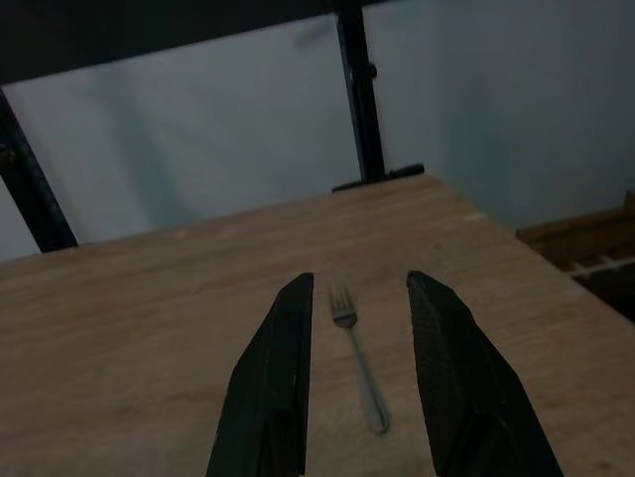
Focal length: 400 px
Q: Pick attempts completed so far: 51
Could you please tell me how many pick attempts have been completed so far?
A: 51 pick attempts
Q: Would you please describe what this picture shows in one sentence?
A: A dimly lit view from a gripper with two dark fingers shows a fork lying on a wooden table, with a pale wall and a black frame behind it.
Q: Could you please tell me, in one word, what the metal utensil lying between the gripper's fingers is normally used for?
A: Eating
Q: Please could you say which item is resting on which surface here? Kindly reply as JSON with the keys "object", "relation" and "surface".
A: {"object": "fork", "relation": "on", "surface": "wooden table"}
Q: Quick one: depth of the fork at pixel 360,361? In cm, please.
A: Its depth is about 30.5 centimeters.
